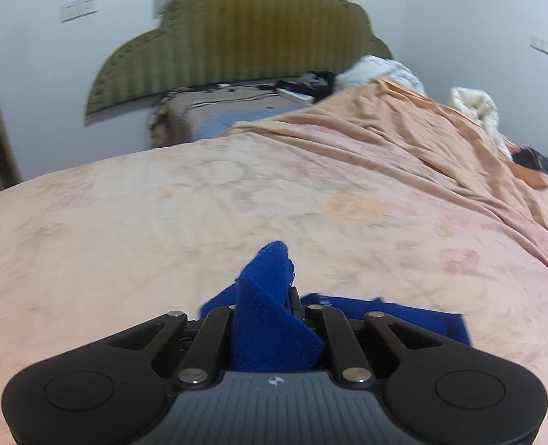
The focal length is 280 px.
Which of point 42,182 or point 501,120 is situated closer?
point 42,182

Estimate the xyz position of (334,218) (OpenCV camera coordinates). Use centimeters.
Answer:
(9.0, -0.6, 40.9)

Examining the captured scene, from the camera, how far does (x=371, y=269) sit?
0.332m

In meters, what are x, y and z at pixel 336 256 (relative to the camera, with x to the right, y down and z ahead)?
(0.080, 0.043, 0.350)

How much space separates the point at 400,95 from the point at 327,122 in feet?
0.855

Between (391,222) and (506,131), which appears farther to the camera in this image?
(506,131)

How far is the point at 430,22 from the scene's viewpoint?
149.4 centimetres

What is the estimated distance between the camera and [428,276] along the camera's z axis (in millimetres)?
320

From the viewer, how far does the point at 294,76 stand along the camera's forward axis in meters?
1.500

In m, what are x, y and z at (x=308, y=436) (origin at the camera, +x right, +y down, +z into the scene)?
(0.006, 0.041, 0.041)

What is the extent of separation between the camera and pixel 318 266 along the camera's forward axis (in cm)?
33.8

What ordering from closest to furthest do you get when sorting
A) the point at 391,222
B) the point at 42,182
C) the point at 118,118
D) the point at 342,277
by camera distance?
1. the point at 342,277
2. the point at 391,222
3. the point at 42,182
4. the point at 118,118

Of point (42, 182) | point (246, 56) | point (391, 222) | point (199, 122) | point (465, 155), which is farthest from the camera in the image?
point (246, 56)

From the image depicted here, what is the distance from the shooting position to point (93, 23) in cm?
81.5

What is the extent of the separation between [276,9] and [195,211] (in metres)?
1.400

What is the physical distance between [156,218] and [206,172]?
0.486ft

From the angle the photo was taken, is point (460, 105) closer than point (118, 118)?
Yes

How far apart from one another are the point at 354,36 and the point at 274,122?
1452 mm

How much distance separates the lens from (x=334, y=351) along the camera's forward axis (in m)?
0.065

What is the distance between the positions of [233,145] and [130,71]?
0.892 meters

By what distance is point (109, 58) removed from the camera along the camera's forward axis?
944 millimetres

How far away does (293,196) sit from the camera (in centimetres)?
45.1

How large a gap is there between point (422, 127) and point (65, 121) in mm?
1451
